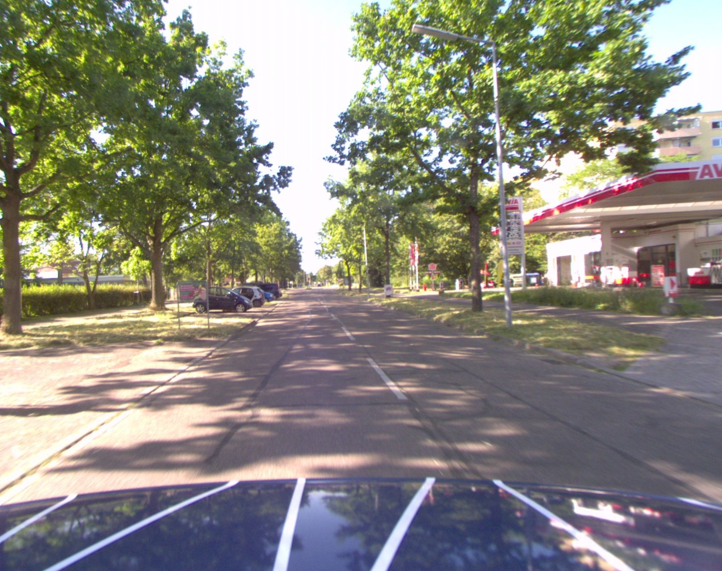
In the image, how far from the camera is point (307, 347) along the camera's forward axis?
32.4ft

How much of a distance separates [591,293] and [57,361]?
67.8 feet

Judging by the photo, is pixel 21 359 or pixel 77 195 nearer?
pixel 21 359

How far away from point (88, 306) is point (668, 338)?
107ft

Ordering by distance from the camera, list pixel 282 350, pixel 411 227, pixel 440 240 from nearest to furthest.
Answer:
pixel 282 350
pixel 411 227
pixel 440 240

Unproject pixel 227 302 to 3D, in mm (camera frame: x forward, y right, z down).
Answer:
(21865, -8164, 1018)

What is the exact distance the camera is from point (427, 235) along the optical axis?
2972cm

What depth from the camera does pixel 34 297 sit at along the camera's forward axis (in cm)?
2039

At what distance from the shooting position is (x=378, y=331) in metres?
12.8

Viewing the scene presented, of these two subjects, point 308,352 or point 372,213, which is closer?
point 308,352

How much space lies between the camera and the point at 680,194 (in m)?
20.3

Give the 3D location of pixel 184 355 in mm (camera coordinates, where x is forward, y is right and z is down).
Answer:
(9473, -4749, 1852)

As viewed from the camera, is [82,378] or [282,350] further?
[282,350]

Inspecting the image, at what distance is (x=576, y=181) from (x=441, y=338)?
176 feet

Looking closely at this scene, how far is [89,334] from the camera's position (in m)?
11.5

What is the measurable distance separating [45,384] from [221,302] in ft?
51.3

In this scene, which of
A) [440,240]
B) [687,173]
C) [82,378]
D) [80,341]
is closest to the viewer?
[82,378]

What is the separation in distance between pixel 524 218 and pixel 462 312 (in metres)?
11.2

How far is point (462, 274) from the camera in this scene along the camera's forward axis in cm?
5061

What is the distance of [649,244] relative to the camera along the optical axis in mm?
33398

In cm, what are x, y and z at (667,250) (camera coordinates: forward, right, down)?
(3192, 2179, -256)

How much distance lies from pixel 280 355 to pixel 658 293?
1303 centimetres

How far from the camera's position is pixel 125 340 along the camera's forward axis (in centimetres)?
1071
